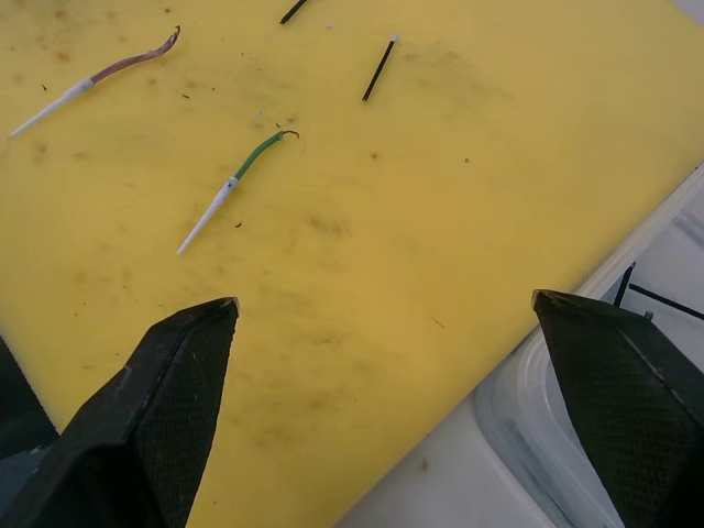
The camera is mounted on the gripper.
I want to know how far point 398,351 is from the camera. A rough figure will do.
20 centimetres
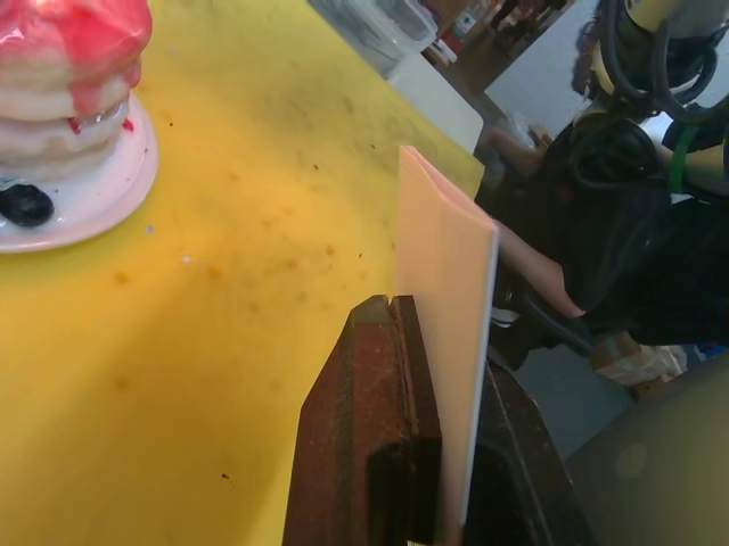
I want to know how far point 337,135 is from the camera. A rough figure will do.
30 centimetres
